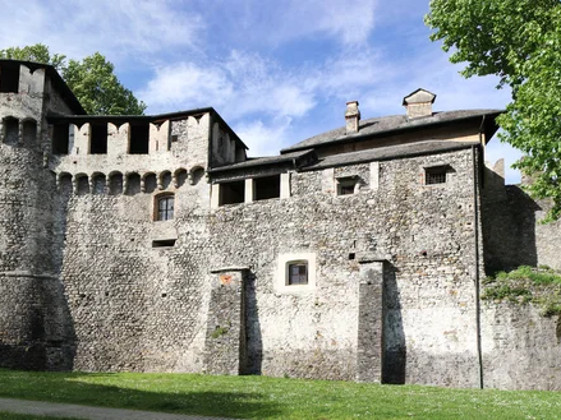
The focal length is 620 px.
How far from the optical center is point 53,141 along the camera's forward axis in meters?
28.6

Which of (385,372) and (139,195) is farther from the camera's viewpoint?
(139,195)

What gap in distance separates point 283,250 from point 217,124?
724cm

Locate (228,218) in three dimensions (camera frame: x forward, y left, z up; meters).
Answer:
(26.02, 2.20, -0.37)

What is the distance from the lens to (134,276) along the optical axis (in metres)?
26.7

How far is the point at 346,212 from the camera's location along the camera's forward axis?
78.5 feet

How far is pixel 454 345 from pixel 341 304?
4.19 metres

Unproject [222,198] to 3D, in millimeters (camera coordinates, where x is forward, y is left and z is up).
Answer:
(26943, 2499, 499)

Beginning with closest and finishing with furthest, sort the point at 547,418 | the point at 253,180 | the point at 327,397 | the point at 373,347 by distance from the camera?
the point at 547,418 → the point at 327,397 → the point at 373,347 → the point at 253,180

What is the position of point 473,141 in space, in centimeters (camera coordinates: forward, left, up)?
(2643, -809, 290)

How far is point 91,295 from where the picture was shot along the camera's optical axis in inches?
1054

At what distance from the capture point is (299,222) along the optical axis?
24621 mm

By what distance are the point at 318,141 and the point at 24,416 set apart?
20.5m

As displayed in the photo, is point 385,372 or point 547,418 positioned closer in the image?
point 547,418

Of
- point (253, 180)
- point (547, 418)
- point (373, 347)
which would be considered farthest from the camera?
point (253, 180)

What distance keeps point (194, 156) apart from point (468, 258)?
40.3 feet

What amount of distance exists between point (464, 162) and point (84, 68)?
25910mm

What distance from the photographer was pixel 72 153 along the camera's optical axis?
2827cm

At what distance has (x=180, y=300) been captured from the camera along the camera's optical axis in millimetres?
25789

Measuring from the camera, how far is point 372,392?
16.9 meters

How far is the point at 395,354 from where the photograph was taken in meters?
21.7

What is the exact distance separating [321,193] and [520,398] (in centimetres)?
1117
